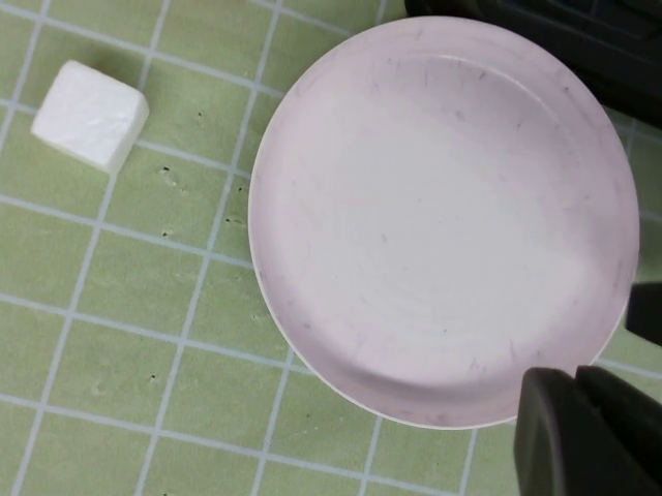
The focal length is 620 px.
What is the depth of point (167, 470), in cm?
27.8
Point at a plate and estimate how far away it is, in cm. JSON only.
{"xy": [445, 216], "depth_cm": 31.3}
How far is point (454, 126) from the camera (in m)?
0.318
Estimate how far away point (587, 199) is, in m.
0.329
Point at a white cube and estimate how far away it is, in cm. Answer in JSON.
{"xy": [90, 118], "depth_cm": 25.9}
